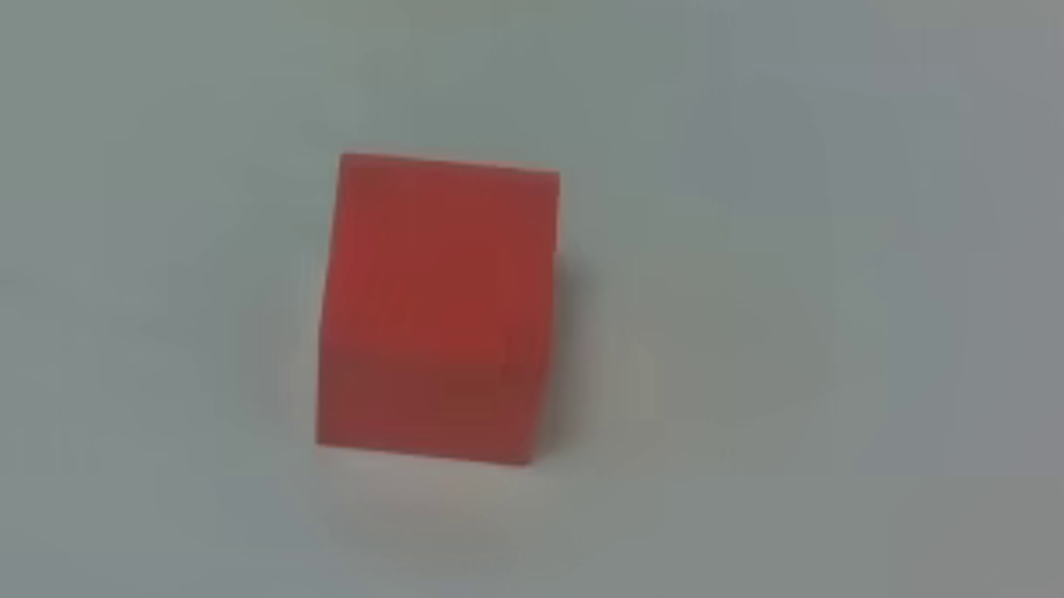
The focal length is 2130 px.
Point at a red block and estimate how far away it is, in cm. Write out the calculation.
Pixel: (446, 250)
Edges: (425, 452), (453, 167)
Apparent span = √((453 − 425)² + (452 − 167)²) = 286 px
Real span ≈ 5.3 cm
Distance = focal length × real span / apparent span = 2130 × 5.3 / 286 = 39.5 cm
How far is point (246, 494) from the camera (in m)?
0.392
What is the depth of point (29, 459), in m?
0.398
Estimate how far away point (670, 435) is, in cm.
39.8
